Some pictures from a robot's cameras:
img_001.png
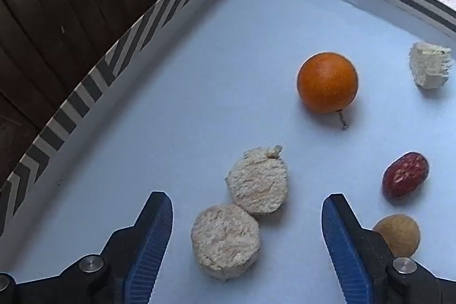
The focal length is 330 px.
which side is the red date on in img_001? right
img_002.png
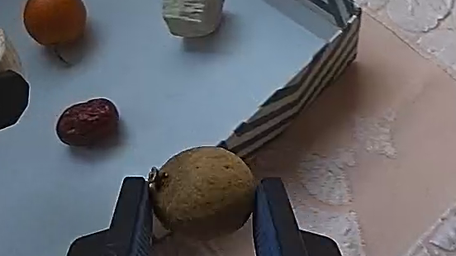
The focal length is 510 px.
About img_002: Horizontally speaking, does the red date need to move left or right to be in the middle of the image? right
